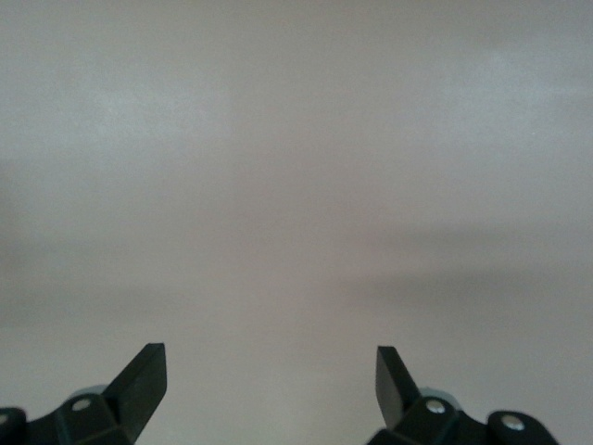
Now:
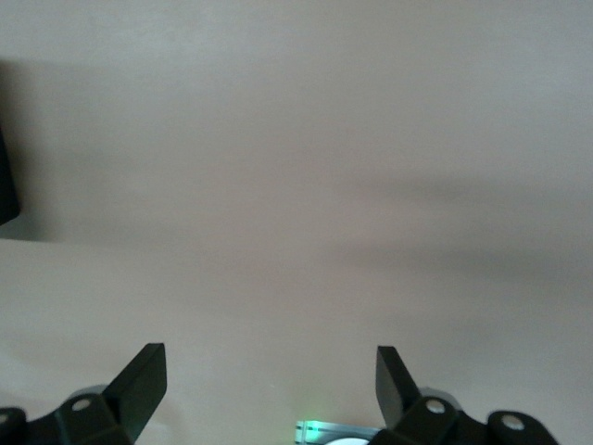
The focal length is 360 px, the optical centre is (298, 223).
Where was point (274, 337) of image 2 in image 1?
[202, 401]
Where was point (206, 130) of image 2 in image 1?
[115, 207]
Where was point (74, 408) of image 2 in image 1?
on the gripper
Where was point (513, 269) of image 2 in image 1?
[414, 305]
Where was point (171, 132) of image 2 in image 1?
[84, 211]
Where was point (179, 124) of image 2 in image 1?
[90, 204]
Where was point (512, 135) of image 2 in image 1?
[385, 186]
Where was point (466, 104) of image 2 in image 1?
[340, 163]
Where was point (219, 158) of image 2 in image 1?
[130, 231]
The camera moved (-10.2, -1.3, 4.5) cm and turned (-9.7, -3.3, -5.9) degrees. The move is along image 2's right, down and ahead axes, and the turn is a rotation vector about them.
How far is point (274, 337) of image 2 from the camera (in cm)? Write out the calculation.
Same point in image 1: (202, 401)
Lens distortion: small
Corrected for the turn = (202, 401) rotated by (9.7, 3.3, 5.9) degrees = (216, 320)
Parallax in x = 216 - 274 = -58 px
Pixels from centre = 216 - 298 = -82 px
Depth = (focal length * move right - pixels from centre * move ahead) / parallax = (360 * (-10.2) - (-82) * 4.5) / (-58) = (-3672 - (-369)) / (-58) = -3303 / (-58) = 56.9 cm
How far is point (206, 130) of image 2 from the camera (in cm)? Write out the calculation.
Same point in image 1: (115, 207)
Lens distortion: small
Corrected for the turn = (115, 207) rotated by (9.7, 3.3, 5.9) degrees = (142, 128)
Parallax in x = 142 - 206 = -64 px
Pixels from centre = 142 - 298 = -156 px
Depth = (focal length * move right - pixels from centre * move ahead) / parallax = (360 * (-10.2) - (-156) * 4.5) / (-64) = (-3672 - (-702)) / (-64) = -2970 / (-64) = 46.4 cm
